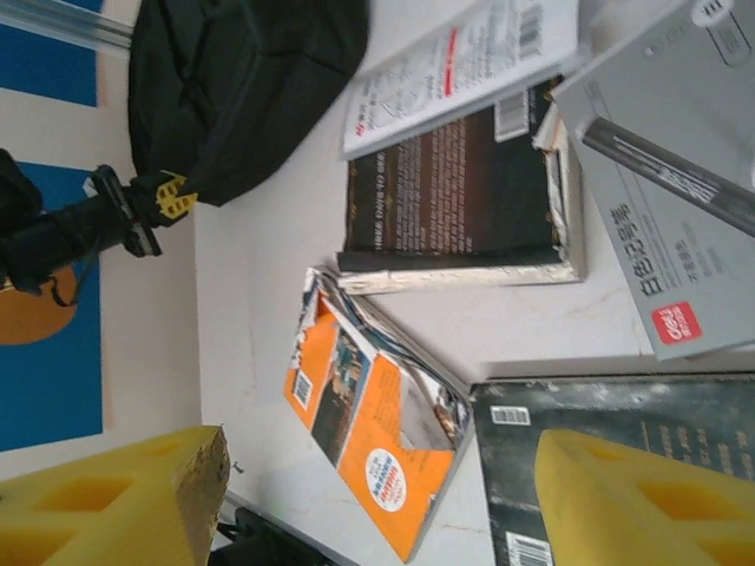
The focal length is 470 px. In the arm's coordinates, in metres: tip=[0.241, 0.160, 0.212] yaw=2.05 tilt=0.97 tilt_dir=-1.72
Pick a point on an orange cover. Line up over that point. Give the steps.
Orange cover: pixel (342, 382)
Spot straight below the gripper: (689, 367)
Offset right in the image ≈ -0.275 m
Offset up in the image ≈ -0.043 m
Image right, in the arm's axes = (cos(yaw), sin(yaw)) = (cos(2.05), sin(2.05)) = (-0.461, 0.887)
Image up, in the arm's axes = (-sin(yaw), cos(yaw)) = (-0.887, -0.461)
Move = offset right * image right + offset up * image up = -0.275 * (-0.461, 0.887) + (-0.043) * (-0.887, -0.461) = (0.165, -0.224) m
Goal = tip + move = (0.241, 0.160) + (0.165, -0.224) = (0.406, -0.064) m
Distance to move = sqrt(0.165^2 + (-0.224)^2) = 0.278 m
Lined up before the move (within 0.02 m)? 0.278 >= 0.02, so no
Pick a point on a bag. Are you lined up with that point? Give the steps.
Bag: pixel (234, 79)
Spot straight below the gripper: (689, 367)
Offset right in the image ≈ -0.322 m
Offset up in the image ≈ 0.229 m
Image right, in the arm's axes = (cos(yaw), sin(yaw)) = (cos(2.05), sin(2.05)) = (-0.461, 0.887)
Image up, in the arm's axes = (-sin(yaw), cos(yaw)) = (-0.887, -0.461)
Move = offset right * image right + offset up * image up = -0.322 * (-0.461, 0.887) + 0.229 * (-0.887, -0.461) = (-0.055, -0.391) m
Goal = tip + move = (0.241, 0.160) + (-0.055, -0.391) = (0.186, -0.231) m
Distance to move = sqrt((-0.055)^2 + (-0.391)^2) = 0.395 m
Lined up (within 0.02 m)? 0.395 >= 0.02, so no
